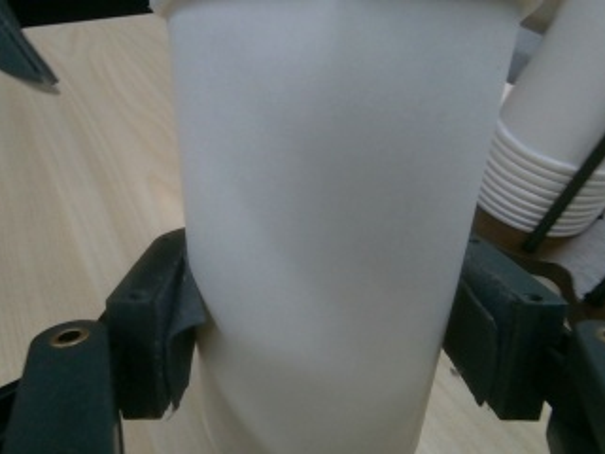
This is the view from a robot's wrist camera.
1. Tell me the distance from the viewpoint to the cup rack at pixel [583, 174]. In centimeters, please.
Roughly 18.9 cm from the viewpoint.
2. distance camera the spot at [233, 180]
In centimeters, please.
About 6.0 cm.
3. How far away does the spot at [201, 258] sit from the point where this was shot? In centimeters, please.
Around 7.0 cm.
